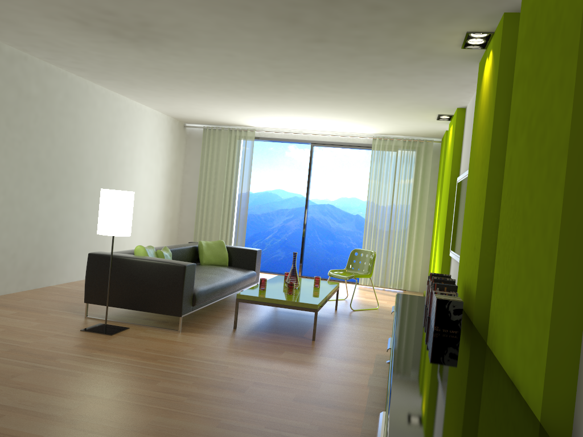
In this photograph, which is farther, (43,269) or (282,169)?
(282,169)

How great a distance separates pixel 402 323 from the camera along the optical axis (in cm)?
312

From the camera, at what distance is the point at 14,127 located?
5408 mm

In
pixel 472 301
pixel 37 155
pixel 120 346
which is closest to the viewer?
pixel 472 301

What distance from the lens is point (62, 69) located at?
6.05 meters

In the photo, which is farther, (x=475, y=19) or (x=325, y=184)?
(x=325, y=184)

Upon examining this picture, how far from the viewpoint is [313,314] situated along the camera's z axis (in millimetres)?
5992

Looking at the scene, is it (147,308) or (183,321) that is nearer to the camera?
(147,308)

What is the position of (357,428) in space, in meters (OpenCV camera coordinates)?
(0.38, 1.21, 2.90)

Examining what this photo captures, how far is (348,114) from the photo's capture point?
23.6 feet

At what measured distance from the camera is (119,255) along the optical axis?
15.7 ft

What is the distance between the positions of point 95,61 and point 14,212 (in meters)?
1.88

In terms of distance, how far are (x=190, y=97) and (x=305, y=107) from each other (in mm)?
1607

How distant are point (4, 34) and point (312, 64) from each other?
2.99 metres

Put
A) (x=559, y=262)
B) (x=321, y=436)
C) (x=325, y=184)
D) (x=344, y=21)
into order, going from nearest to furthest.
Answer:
(x=559, y=262), (x=321, y=436), (x=344, y=21), (x=325, y=184)

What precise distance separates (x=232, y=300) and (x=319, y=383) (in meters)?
2.93

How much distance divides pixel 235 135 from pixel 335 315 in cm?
447

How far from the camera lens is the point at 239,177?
30.2ft

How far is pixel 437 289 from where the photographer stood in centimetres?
342

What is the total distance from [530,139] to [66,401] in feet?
9.26

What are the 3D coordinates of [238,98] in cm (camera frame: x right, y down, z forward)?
(-71, -161, 677)

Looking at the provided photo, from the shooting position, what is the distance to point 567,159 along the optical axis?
170cm

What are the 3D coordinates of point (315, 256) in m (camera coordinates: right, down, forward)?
(0.73, 1.16, 15.27)
